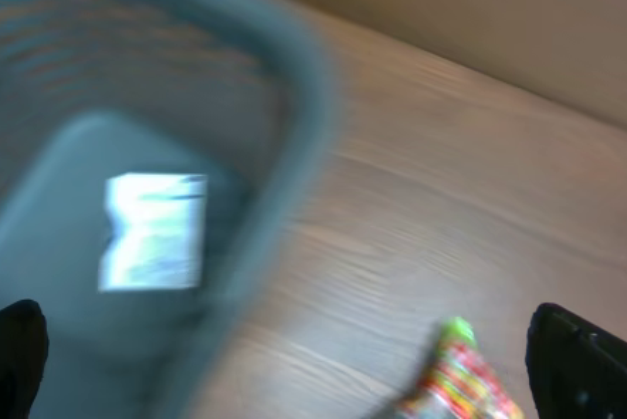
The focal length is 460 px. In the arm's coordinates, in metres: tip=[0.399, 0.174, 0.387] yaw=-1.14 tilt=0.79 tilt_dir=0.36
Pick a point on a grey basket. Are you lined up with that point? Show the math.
Grey basket: pixel (54, 58)
Going straight down, the gripper lands at: (252, 324)
Offset right in the image ≈ -0.181 m
Offset up in the image ≈ 0.219 m
Image right, in the arm's axes = (cos(yaw), sin(yaw)) = (cos(-1.14), sin(-1.14)) = (0.418, -0.909)
Image up, in the arm's axes = (-sin(yaw), cos(yaw)) = (0.909, 0.418)
Move = offset right · image right + offset up · image up = -0.181 · (0.418, -0.909) + 0.219 · (0.909, 0.418) = (0.123, 0.256) m
New position = tip + move = (0.399, 0.174) + (0.123, 0.256) = (0.522, 0.430) m
Distance to move = √(0.123² + 0.256²) = 0.284 m
Lined up (within 0.02 m)? 0.284 ≥ 0.02, so no
